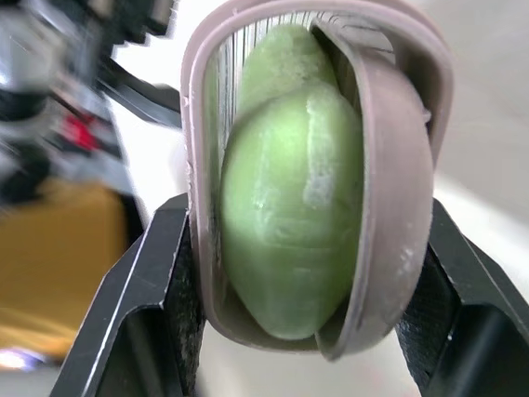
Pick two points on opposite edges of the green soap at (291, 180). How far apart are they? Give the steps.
Real size: about 4.4 cm
Edges: (286, 338), (295, 90)
Size in the image = sqrt((295 - 286)^2 + (338 - 90)^2) = 248 px
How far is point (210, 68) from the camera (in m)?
0.060
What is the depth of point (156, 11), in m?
0.181
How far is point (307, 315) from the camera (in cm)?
6.2
